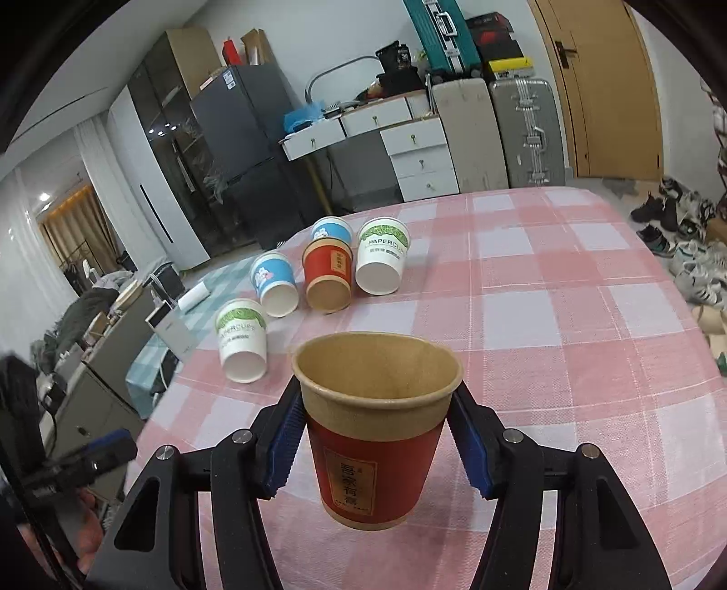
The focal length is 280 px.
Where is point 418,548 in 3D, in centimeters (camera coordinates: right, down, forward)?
(2.9, 15.5, 13.2)

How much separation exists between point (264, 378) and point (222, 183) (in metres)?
2.30

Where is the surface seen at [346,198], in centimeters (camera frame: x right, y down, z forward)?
(-24.5, -96.4, 221.6)

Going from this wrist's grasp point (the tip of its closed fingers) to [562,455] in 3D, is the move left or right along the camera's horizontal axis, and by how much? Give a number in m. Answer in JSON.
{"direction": "right", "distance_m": 0.059}

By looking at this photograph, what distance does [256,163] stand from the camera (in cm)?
163.2

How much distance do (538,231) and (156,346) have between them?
1.08 meters

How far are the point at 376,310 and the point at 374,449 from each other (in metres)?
0.25

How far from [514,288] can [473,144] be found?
4.629 feet

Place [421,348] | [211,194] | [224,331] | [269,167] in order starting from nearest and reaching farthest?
1. [421,348]
2. [224,331]
3. [269,167]
4. [211,194]

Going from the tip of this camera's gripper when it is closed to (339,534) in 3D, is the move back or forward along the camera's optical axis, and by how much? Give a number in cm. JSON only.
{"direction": "forward", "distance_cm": 2.3}

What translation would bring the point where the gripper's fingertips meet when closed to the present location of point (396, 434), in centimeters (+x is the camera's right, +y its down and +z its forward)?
(0.6, 0.3, -4.5)

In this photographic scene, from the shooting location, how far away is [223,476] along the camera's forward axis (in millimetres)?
57

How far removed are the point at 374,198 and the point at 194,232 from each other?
1.83m

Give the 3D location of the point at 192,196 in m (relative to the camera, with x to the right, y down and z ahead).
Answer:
(-1.720, -1.086, 2.050)

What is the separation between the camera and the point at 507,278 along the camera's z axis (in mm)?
299

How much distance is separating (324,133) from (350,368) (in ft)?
5.63

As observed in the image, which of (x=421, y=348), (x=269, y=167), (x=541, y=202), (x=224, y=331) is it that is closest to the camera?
(x=421, y=348)

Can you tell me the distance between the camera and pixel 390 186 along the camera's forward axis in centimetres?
210.3

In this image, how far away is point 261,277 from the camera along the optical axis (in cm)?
38.2

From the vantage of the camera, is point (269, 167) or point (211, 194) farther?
point (211, 194)

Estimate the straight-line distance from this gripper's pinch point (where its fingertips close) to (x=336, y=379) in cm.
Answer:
2.0

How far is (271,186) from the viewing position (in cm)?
175.4

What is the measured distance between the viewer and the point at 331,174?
205.9cm

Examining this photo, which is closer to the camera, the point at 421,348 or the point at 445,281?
the point at 421,348

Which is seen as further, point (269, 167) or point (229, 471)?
point (269, 167)

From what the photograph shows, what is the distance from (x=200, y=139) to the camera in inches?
65.06

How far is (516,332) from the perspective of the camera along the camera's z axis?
0.24 meters
